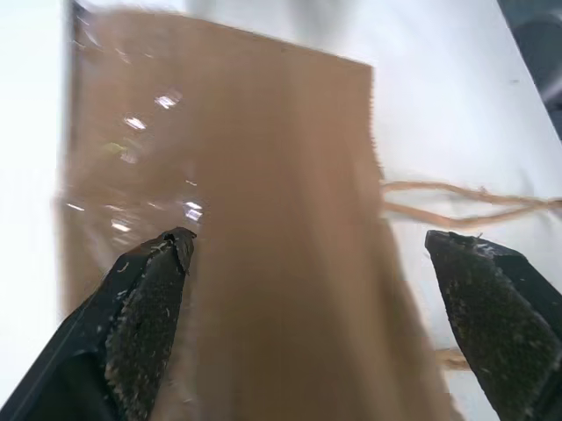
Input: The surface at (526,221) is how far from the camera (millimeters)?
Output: 172 mm
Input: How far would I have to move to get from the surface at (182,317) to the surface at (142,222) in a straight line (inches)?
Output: 1.2 in
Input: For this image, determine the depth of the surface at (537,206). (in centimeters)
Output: 17.3 cm
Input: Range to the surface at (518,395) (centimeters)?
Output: 6.5 cm
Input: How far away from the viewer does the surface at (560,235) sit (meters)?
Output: 0.170 m
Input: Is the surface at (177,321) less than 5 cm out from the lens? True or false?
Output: False
